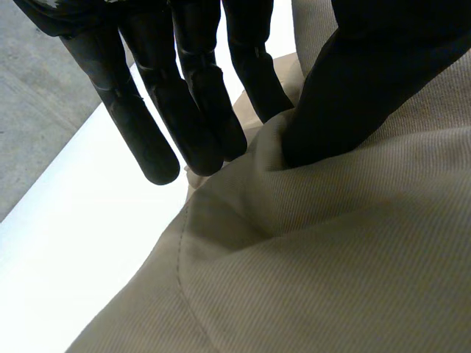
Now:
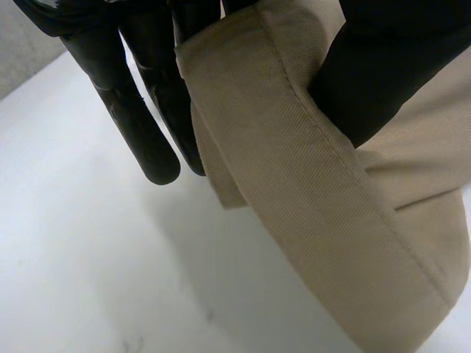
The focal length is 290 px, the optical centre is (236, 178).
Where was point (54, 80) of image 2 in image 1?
[11, 245]
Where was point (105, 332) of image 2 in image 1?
out of view
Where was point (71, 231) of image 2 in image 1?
out of view
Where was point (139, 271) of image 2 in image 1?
out of view
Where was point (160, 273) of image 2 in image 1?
out of view
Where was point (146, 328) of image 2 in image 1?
out of view
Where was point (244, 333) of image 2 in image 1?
out of view
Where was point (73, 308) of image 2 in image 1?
out of view
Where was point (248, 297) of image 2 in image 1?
out of view
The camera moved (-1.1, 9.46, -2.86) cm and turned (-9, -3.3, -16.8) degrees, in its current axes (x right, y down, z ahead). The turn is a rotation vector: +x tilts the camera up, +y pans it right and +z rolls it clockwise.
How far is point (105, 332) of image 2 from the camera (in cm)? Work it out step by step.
Same point in image 1: out of view, so can't triangulate
Depth ≈ 15.6 cm
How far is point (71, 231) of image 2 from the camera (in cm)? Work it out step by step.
Same point in image 1: out of view, so can't triangulate
Depth ≈ 21.7 cm
